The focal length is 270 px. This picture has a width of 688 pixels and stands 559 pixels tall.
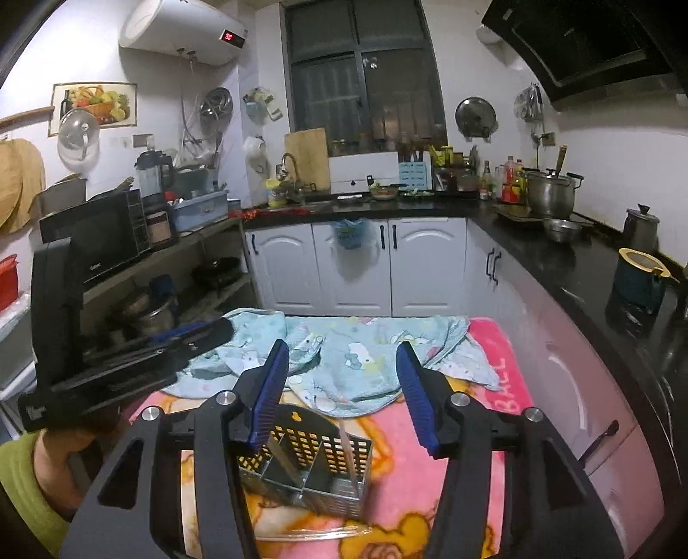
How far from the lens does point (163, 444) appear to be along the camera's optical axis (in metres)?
0.057

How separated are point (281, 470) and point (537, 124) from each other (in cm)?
188.3

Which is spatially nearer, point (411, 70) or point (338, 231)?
point (338, 231)

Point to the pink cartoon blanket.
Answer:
(495, 456)

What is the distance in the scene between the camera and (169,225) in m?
0.961

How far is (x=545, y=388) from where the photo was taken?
0.427 m

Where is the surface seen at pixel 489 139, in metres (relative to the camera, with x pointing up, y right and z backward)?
(0.991, 1.018, -1.414)

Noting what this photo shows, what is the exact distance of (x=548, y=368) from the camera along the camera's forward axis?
1.413 ft

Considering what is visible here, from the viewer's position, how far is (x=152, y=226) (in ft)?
2.910

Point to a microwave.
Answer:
(95, 241)

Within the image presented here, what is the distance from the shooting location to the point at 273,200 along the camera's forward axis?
6.091ft

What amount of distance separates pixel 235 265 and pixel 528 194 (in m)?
1.564

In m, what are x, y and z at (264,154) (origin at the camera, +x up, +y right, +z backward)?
(0.935, -0.563, -1.709)

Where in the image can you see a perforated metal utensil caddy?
(310, 469)

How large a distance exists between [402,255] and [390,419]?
1066 millimetres

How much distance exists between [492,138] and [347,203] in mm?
1141

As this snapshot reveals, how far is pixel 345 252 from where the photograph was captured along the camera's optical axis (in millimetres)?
1433

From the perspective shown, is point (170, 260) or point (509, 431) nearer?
point (509, 431)

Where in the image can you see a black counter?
[581, 267]

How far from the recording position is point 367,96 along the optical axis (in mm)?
1626

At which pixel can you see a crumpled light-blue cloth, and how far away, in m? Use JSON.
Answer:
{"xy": [353, 357], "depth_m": 0.523}
